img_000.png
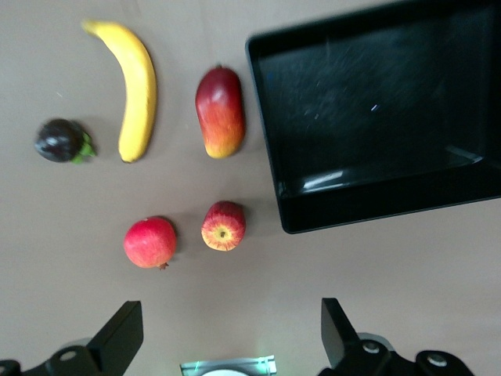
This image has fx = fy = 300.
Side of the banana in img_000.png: left.
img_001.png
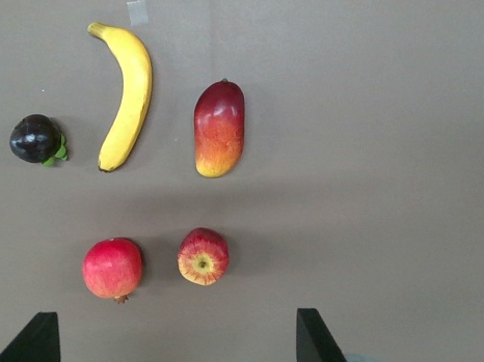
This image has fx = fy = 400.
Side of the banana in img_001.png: left.
